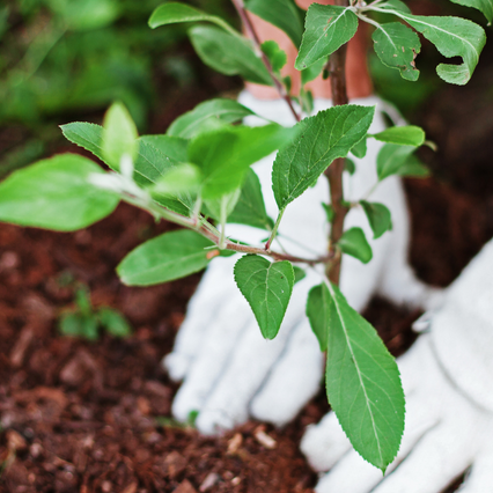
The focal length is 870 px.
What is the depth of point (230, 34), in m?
0.437
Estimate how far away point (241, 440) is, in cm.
51.0
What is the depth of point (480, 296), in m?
0.505
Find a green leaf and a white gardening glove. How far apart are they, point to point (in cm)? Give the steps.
Green leaf: pixel (360, 377), depth: about 38.2 cm
White gardening glove: pixel (490, 380), depth: about 50.1 cm
Difference across the image: about 9.1 cm
Depth difference = 50.1 - 38.2 = 11.9 cm
Total distance = sqrt(difference across the image^2 + depth difference^2) = sqrt(9.1^2 + 11.9^2) = 15.0 cm
